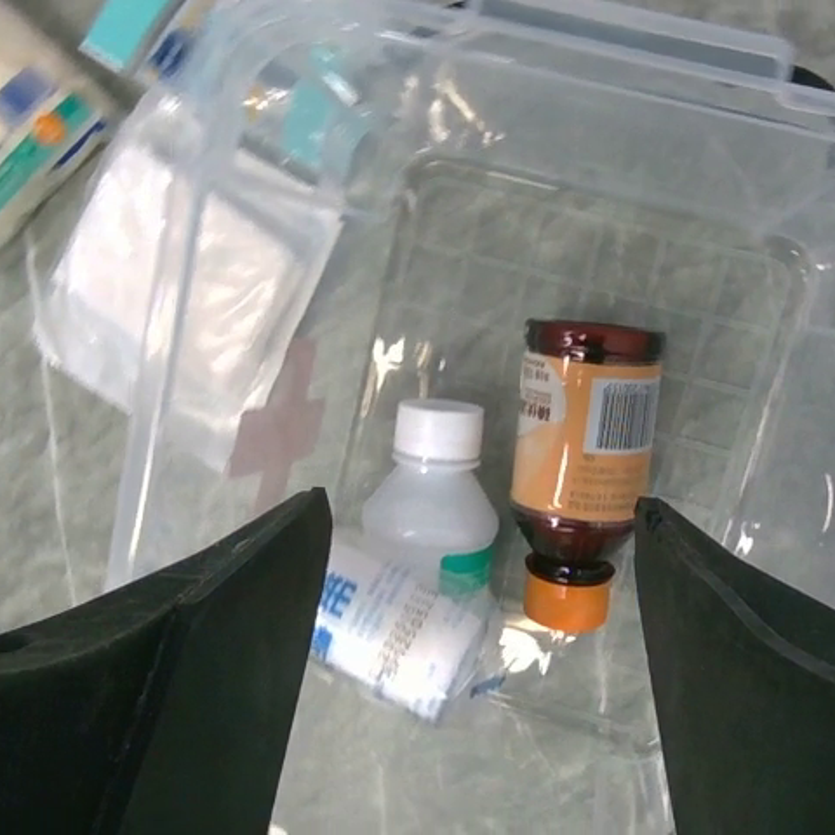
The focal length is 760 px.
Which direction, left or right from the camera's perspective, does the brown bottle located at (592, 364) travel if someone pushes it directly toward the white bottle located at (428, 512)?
left

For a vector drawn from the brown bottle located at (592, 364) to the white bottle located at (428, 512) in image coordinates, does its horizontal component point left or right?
left

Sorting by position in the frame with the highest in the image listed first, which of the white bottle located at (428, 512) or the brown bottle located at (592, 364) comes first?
the brown bottle

